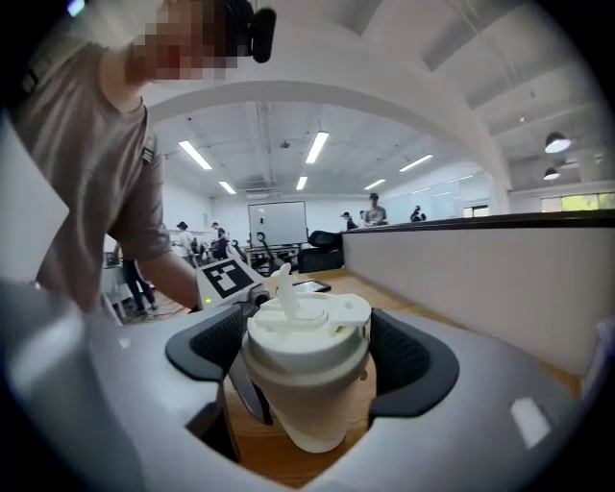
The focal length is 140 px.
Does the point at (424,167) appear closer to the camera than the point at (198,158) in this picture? no
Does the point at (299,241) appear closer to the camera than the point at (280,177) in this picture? yes
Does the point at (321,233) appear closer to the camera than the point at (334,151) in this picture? yes
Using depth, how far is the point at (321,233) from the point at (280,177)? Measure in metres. approximately 5.49 metres
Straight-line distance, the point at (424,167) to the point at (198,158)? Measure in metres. approximately 6.72 metres
